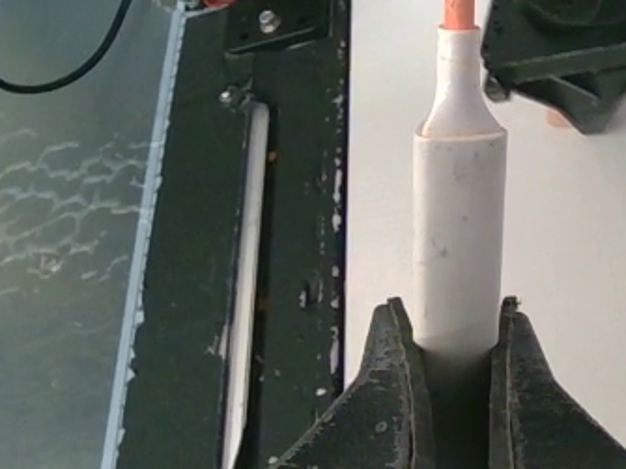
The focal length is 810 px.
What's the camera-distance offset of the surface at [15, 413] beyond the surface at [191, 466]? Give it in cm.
6.6
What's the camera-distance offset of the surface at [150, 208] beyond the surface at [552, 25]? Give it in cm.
20.6
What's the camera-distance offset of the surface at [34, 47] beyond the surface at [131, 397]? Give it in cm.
18.6
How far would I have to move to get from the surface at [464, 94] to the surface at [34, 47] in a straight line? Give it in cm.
58.2
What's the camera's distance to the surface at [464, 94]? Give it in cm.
10.4
